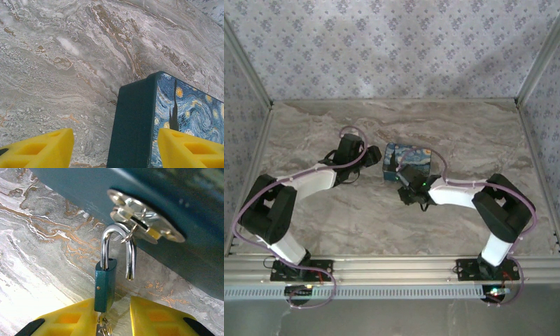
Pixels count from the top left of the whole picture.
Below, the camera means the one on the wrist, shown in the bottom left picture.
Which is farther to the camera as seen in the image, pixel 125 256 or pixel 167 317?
pixel 125 256

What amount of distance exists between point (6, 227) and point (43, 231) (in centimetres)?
2.7

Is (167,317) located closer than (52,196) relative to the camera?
Yes

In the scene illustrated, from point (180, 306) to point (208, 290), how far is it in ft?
0.07

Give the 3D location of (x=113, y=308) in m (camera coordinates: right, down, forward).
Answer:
(0.001, 0.040, 0.097)

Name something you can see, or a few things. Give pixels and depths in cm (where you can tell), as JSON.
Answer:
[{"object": "padlock", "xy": [105, 285], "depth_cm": 7.6}, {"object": "blue box", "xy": [87, 185]}, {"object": "key", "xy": [102, 329], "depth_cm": 9.4}]

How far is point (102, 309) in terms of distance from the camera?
80 mm

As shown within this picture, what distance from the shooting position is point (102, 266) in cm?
7.6

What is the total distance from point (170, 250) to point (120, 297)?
0.166 feet

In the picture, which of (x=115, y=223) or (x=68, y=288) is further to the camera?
(x=68, y=288)

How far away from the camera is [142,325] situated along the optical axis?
60 millimetres

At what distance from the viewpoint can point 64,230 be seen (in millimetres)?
99

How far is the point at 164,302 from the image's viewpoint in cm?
9.8

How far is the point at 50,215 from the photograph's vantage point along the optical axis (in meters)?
0.10

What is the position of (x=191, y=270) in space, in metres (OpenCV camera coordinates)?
(0.043, 0.010, 0.074)

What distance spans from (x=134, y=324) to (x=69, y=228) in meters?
0.08

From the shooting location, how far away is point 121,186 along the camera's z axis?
0.04 meters

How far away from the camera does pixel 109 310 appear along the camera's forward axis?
3.82 inches
